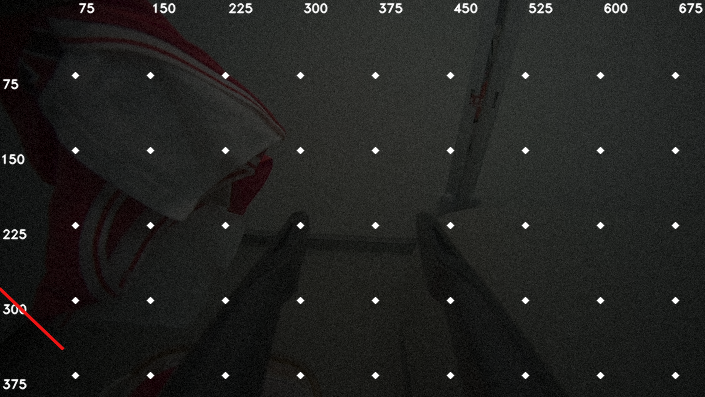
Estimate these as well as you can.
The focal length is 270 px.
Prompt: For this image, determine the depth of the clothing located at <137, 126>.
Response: 17.7 centimeters

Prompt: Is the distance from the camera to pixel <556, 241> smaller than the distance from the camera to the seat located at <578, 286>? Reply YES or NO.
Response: NO

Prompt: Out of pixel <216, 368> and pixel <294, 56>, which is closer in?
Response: pixel <216, 368>

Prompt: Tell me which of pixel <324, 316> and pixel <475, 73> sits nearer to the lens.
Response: pixel <475, 73>

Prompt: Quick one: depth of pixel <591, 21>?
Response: 52.9 centimeters

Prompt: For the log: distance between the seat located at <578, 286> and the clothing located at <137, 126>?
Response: 43.3 centimeters

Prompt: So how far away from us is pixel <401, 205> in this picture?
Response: 78.9 centimeters

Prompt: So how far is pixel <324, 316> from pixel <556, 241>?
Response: 54.0 centimeters

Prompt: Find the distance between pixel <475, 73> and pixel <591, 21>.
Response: 24.7 centimeters

